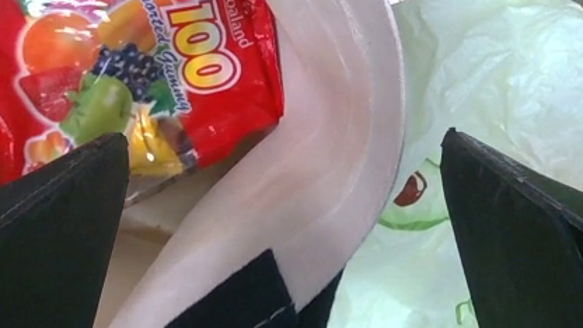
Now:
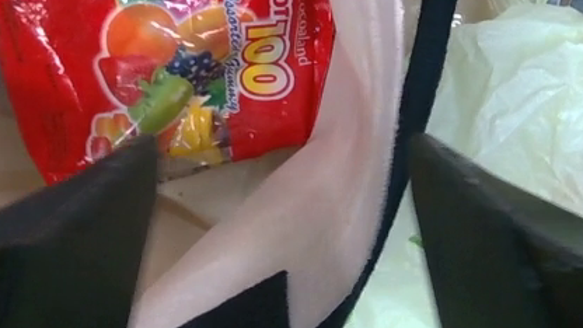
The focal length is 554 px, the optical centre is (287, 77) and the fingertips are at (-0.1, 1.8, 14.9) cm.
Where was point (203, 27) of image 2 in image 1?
[122, 21]
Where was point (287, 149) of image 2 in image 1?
[255, 138]
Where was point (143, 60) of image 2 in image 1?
[67, 70]
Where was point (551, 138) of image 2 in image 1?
[503, 104]
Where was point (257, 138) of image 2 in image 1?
[219, 134]
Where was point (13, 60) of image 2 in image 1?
out of view
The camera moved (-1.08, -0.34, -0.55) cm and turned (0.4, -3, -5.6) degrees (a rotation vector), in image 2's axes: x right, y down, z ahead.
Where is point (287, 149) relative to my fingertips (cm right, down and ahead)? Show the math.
In image 1: (255, 138)
Lens distortion: small
Corrected for the turn = (255, 138) rotated by (-0.4, 3, 5.6) degrees = (278, 140)
Shift in x = 278 - 287 = -9 px, too small to triangulate
Estimated depth: about 32.0 cm
Right of the camera = (x - centre x) * depth / focal length = (287 - 287) * 32.0 / 554 = 0.0 cm
Down from the camera = (y - centre y) * depth / focal length = (149 - 77) * 32.0 / 554 = 4.2 cm
From the fingertips = (right, down, depth) - fingertips = (0.0, 4.2, 32.0) - (-0.1, 1.8, 14.9) = (0.1, 2.4, 17.1) cm
Would the fingertips close on that exact spot? no
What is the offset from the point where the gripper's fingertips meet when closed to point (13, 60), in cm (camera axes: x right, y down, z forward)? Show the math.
In image 1: out of view, so can't triangulate
Estimated depth: about 26.2 cm
Right of the camera = (x - centre x) * depth / focal length = (13 - 287) * 26.2 / 554 = -13.0 cm
Down from the camera = (y - centre y) * depth / focal length = (60 - 77) * 26.2 / 554 = -0.8 cm
From the fingertips = (right, down, depth) - fingertips = (-13.0, -0.8, 26.2) - (-0.1, 1.8, 14.9) = (-12.9, -2.6, 11.3) cm
Would the fingertips close on that exact spot? no
